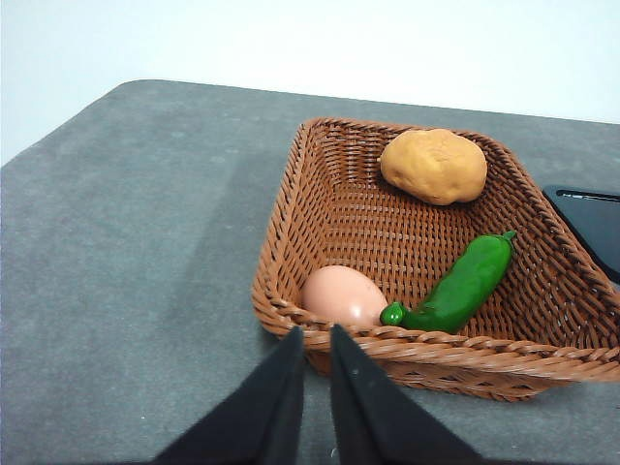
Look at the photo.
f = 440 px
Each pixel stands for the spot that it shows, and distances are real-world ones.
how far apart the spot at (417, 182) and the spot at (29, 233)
31.4 centimetres
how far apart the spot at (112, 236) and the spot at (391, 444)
32.5 centimetres
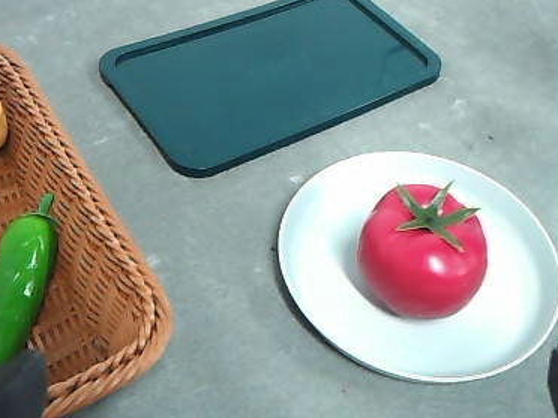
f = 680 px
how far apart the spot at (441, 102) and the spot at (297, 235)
20.5 centimetres
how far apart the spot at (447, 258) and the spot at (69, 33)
39.2 centimetres
